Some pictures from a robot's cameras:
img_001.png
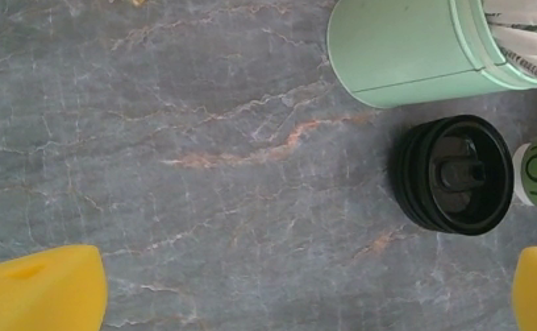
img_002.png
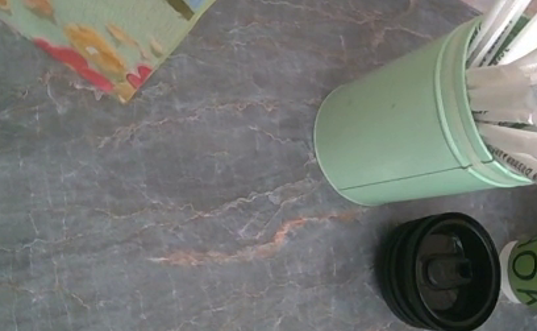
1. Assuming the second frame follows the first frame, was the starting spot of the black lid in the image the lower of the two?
no
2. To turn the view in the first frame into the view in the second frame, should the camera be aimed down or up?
up
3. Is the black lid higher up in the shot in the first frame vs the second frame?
yes
